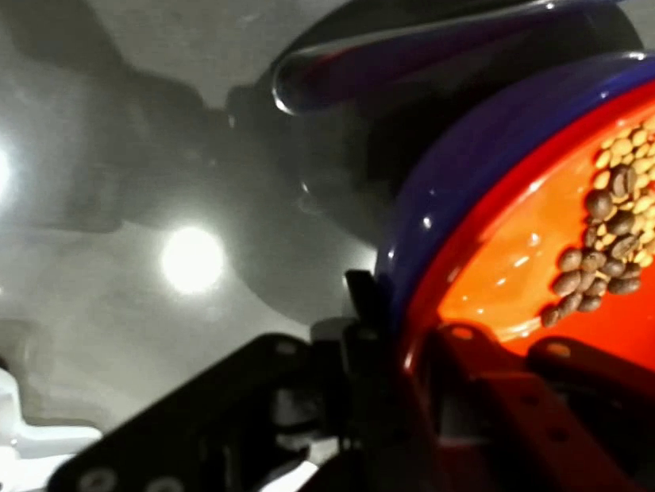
What's the distance to the surface at 360,258 from the camera position? Round it. approx. 9 inches
Is the surface at 16,470 nearer the camera than the surface at 431,221, or is it the reverse? the surface at 431,221
What's the z-distance of the metal handle seen at 445,51 from the camera? Round it. approx. 7 inches
does the surface at 252,283 exceed 3.5 inches in distance from the camera
(yes/no) yes
Is the surface at 238,224 or the surface at 450,482 the nearer one? the surface at 450,482
Measure the surface at 450,482 to the metal handle seen at 445,51, straight line. Round it. approx. 5 inches
Check: the surface at 600,244 nearer than 3.5 inches to camera? (yes/no) no
